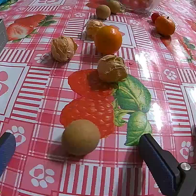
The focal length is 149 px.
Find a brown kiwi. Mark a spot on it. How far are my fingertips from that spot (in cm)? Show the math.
Where the fingertips would meet: at (76, 130), depth ≈ 13.1 cm
Brown kiwi: at (81, 137), depth ≈ 9.5 cm
Ahead = object depth - fingertip depth = 9.5 - 13.1 = -3.6 cm
Right of the fingertips ≈ 0.3 cm
Down from the fingertips ≈ -0.4 cm
Distance = √(ahead² + right² + down²) = √((-3.6)² + 0.3² + (-0.4)²) = 3.6 cm
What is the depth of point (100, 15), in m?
0.223
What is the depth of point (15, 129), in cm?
12.0
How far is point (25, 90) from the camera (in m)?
0.143
